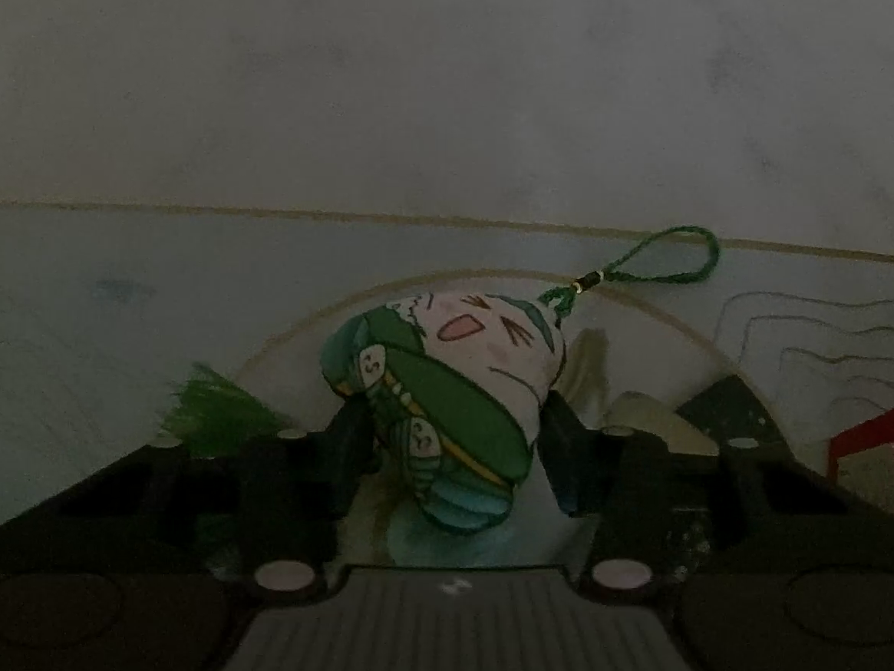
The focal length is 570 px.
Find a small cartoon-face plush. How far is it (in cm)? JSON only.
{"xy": [453, 375], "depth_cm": 11.7}
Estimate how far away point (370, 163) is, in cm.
22.6
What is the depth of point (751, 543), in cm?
5.8
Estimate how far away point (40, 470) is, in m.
0.18
